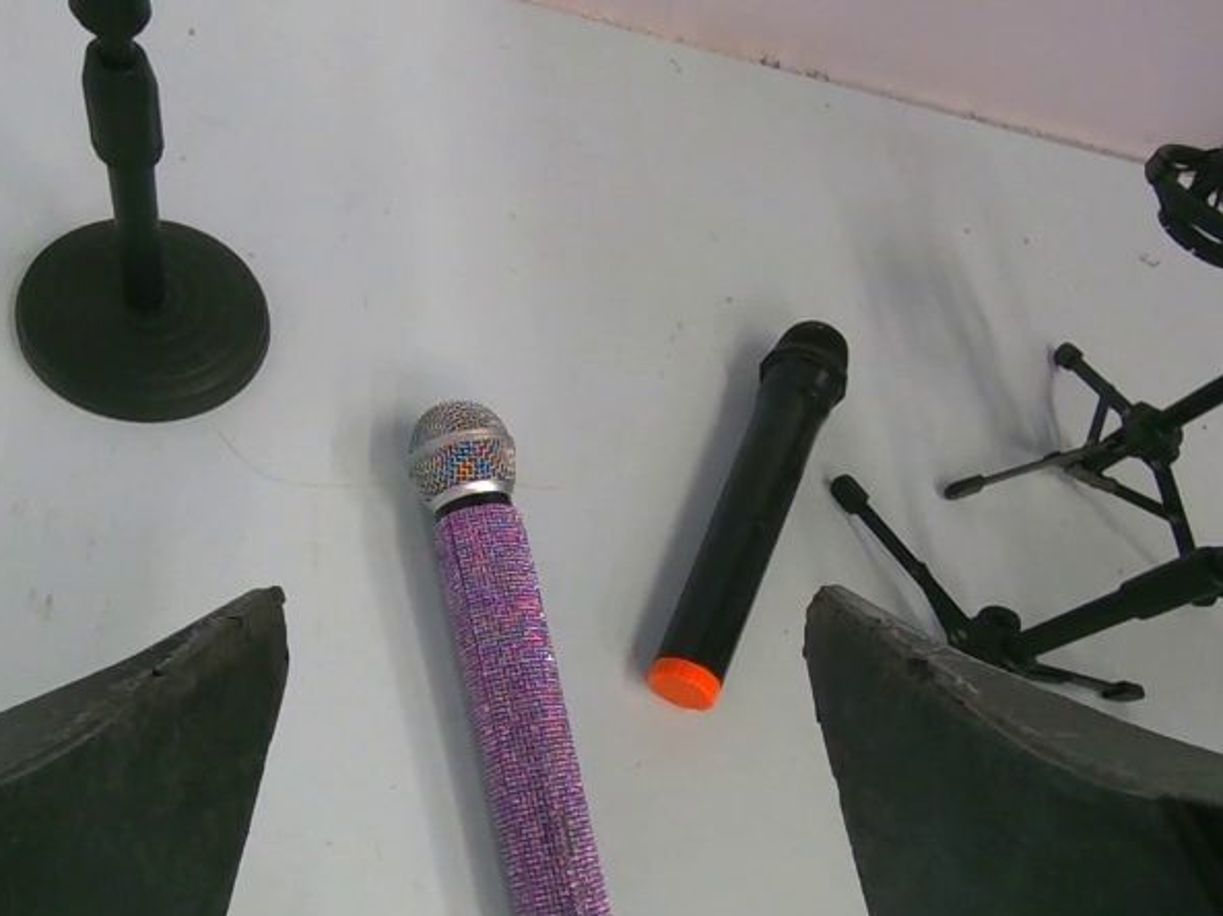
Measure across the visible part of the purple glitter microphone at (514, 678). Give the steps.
Physical size ~ 3.8 cm
Opposite edges: (467, 688), (558, 669)
Size in pixels = sqrt((558 - 467)**2 + (688 - 669)**2) = 93 px
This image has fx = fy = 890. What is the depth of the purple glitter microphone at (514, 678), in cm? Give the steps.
Depth = focal length * physical size / size in pixels = 890 * 3.8 / 93 = 36.4 cm
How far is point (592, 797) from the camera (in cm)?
38.8
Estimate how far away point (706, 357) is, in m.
0.530
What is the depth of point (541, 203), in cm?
54.5
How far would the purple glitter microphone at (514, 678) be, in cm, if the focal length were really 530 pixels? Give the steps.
Depth = focal length * physical size / size in pixels = 530 * 3.8 / 93 = 21.7 cm
